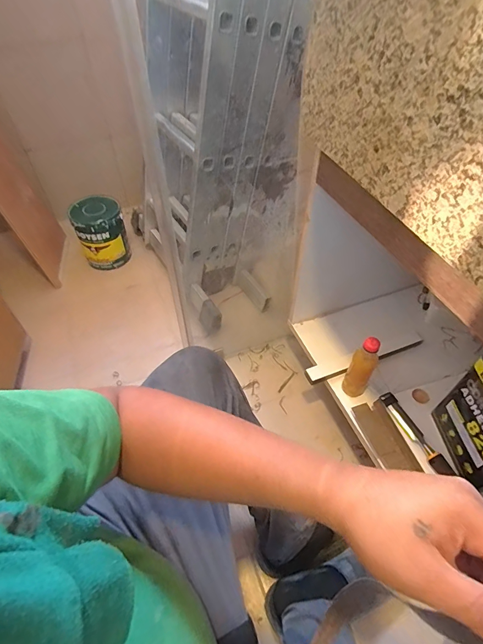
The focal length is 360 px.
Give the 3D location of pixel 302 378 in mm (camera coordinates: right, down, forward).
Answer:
(174, 163, 1044)

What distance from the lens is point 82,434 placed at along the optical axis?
29.2 cm

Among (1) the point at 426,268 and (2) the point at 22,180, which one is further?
(2) the point at 22,180

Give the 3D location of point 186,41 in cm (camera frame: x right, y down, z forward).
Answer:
(-15.5, -78.4, 101.9)

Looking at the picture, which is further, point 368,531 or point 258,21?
point 258,21

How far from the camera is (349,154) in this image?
1.694 ft

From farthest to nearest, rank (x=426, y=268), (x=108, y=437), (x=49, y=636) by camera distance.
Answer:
(x=426, y=268) → (x=108, y=437) → (x=49, y=636)

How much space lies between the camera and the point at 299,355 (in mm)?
1091

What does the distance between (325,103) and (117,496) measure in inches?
24.30

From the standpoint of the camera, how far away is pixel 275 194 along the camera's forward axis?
2.403 ft

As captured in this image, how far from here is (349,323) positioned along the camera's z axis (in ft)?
3.171

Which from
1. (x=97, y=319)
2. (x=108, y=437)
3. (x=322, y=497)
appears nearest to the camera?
(x=322, y=497)

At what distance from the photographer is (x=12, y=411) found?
10.04 inches

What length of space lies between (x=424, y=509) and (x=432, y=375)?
2.540ft

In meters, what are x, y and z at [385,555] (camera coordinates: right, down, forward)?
(0.087, 0.140, 0.219)

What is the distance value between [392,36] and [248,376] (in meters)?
0.817

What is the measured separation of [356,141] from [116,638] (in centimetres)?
56.0

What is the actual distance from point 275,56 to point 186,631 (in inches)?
40.43

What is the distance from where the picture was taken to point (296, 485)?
0.263m

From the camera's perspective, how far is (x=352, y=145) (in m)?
0.504

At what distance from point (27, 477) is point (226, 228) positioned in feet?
3.201

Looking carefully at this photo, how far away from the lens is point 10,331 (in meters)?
1.075

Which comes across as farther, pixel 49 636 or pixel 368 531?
pixel 368 531
